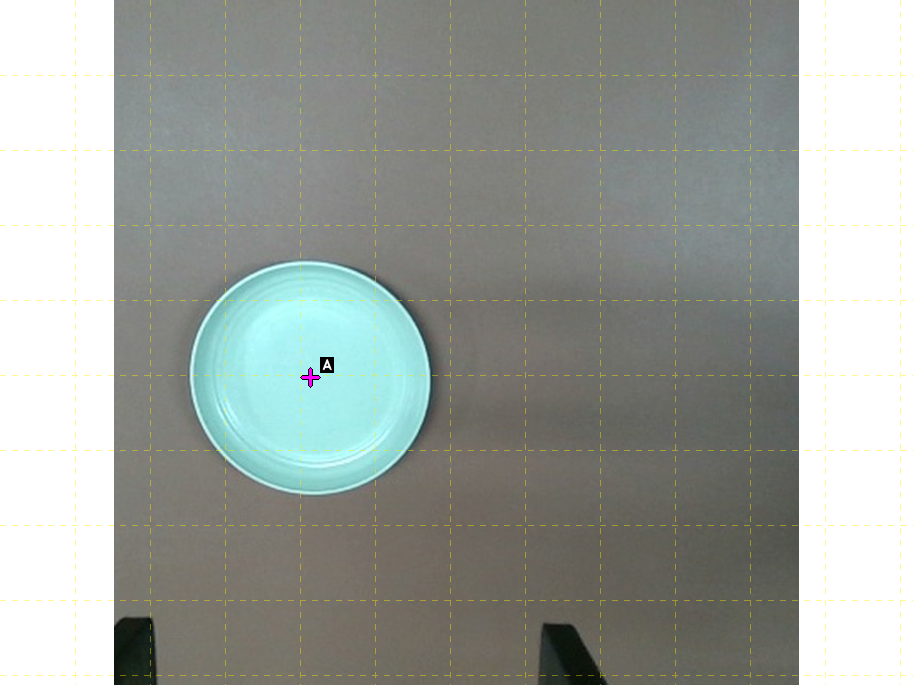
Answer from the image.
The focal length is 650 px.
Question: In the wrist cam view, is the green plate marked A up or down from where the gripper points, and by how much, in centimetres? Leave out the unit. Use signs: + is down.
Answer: -5.4

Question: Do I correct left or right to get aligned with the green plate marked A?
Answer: left

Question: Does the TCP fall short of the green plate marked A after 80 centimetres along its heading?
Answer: no

